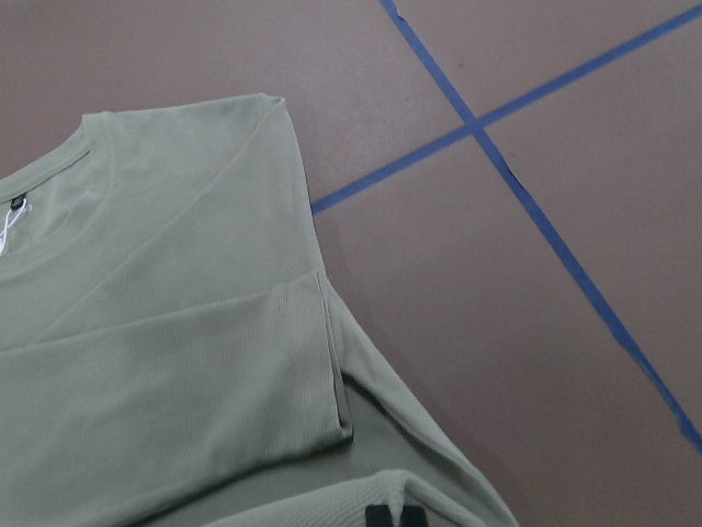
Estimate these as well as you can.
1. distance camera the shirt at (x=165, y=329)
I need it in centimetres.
36.8cm
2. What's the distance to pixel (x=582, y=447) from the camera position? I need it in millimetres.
321mm
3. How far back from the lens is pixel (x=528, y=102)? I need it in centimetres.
41.3cm
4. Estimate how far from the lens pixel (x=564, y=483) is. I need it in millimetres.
315mm
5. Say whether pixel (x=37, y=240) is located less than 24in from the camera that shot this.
Yes
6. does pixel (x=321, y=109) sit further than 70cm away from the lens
No
